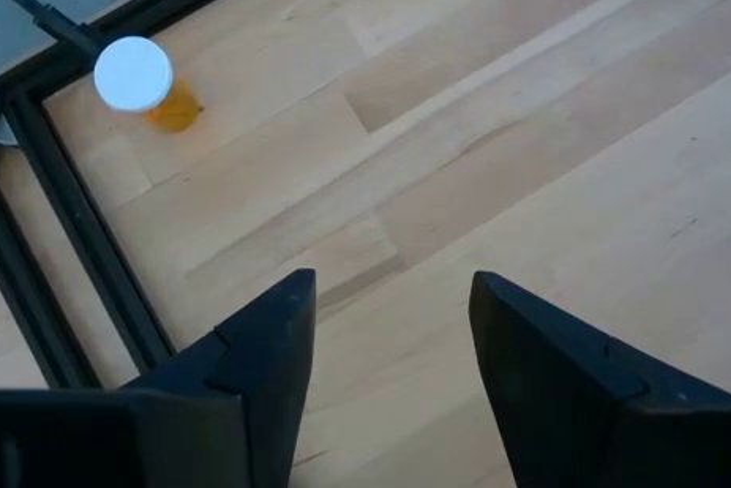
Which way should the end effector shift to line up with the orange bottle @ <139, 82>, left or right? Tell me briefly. To bring the tool in line with the orange bottle @ <139, 82>, nudge it left.
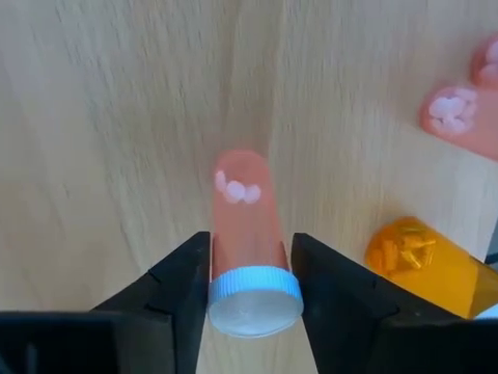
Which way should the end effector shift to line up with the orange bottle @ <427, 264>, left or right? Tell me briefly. To bring the tool in line with the orange bottle @ <427, 264>, nudge it right.
